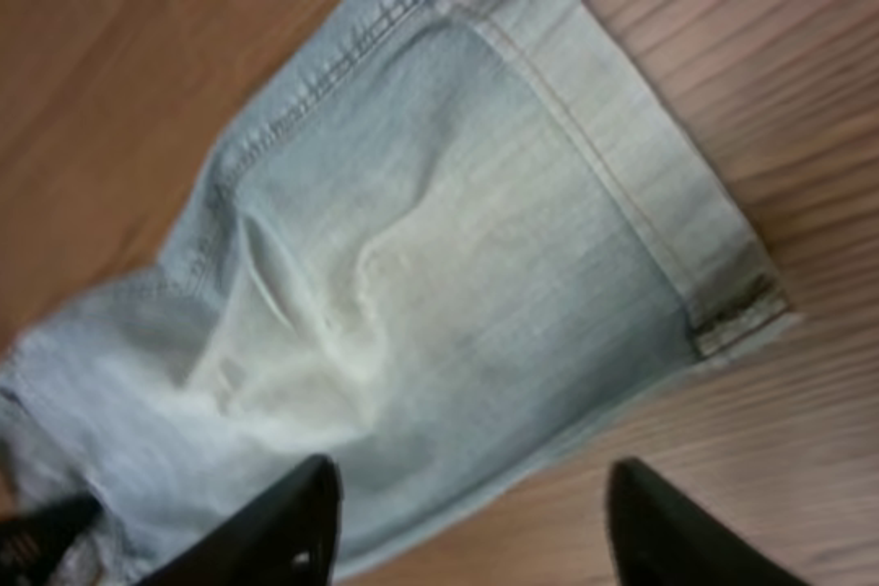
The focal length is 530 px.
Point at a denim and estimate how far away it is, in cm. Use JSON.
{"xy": [461, 262], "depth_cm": 25.1}
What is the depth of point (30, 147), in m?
0.344
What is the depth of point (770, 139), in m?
0.192
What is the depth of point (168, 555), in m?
0.400
